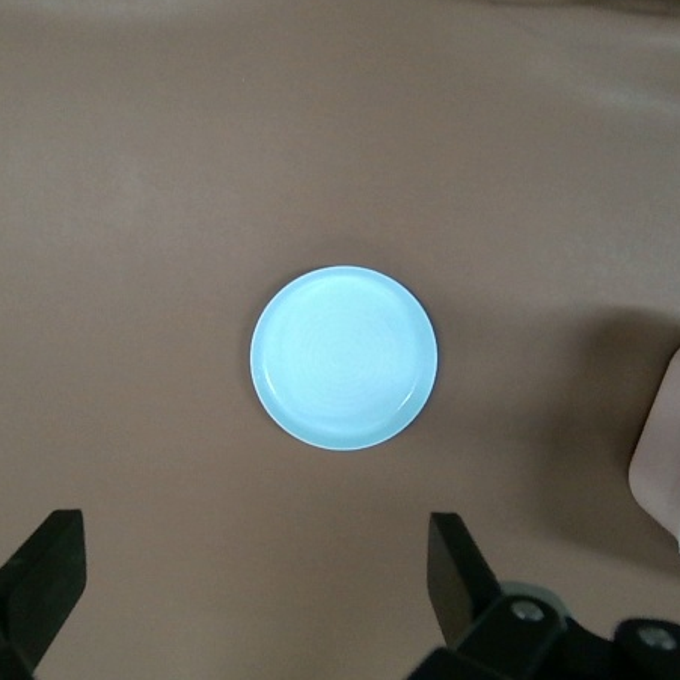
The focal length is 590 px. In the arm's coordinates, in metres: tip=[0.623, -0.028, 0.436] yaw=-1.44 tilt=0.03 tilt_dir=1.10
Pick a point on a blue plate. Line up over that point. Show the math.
Blue plate: at (343, 344)
Going straight down, the gripper lands at: (295, 356)
Gap right in the picture ~ 0.048 m
Gap up in the picture ~ 0.012 m
Picture right, in the arm's axes = (cos(yaw), sin(yaw)) = (cos(-1.44), sin(-1.44)) = (0.130, -0.991)
Picture up, in the arm's axes = (-sin(yaw), cos(yaw)) = (0.991, 0.130)
Move = gap right * picture right + gap up * picture up = 0.048 * (0.130, -0.991) + 0.012 * (0.991, 0.130) = (0.018, -0.046) m
New position = tip + move = (0.623, -0.028) + (0.018, -0.046) = (0.641, -0.074) m
Length of the move = sqrt(0.018**2 + (-0.046)**2) = 0.049 m
Lined up before moving (within 0.02 m)? 0.049 >= 0.02, so no
